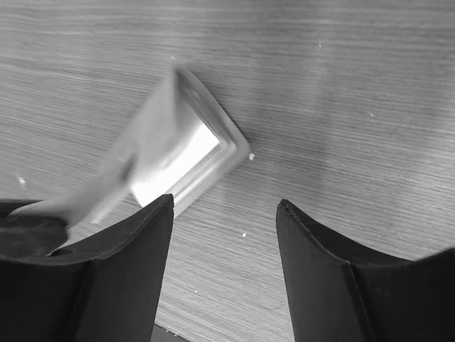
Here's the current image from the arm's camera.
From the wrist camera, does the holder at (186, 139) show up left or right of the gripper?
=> left
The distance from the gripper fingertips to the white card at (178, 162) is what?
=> 8.2 centimeters
